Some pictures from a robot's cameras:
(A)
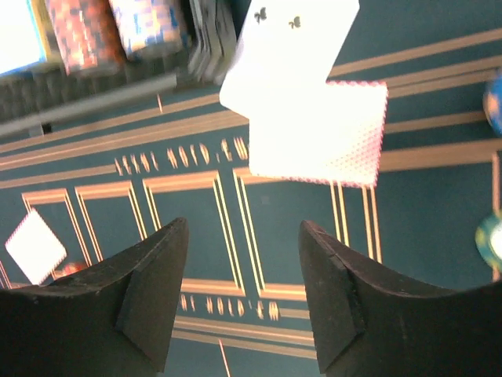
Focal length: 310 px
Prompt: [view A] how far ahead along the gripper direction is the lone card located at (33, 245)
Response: 10.3 centimeters in the pointing direction.

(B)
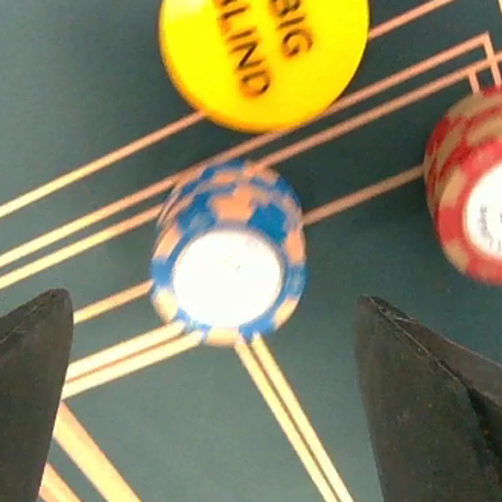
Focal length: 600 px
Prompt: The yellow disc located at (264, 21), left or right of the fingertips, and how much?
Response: It's 1.2 centimeters to the right.

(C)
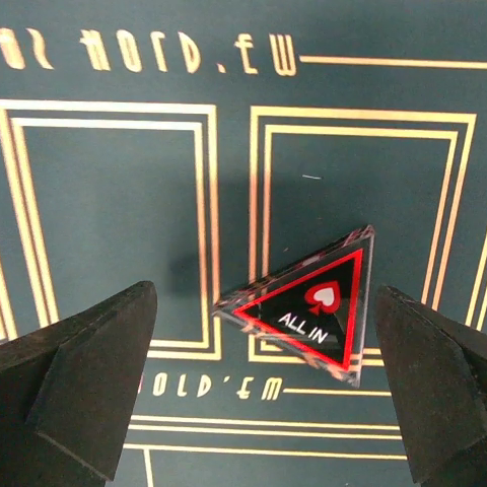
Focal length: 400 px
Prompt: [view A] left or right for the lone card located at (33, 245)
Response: The answer is left.

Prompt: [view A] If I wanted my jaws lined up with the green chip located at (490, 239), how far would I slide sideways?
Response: 14.6 centimeters to the right to line up with the green chip located at (490, 239).

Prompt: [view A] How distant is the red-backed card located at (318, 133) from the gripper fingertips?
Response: It's 9.1 centimeters.

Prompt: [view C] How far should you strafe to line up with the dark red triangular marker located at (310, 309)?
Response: It's 1.8 centimeters to the right.

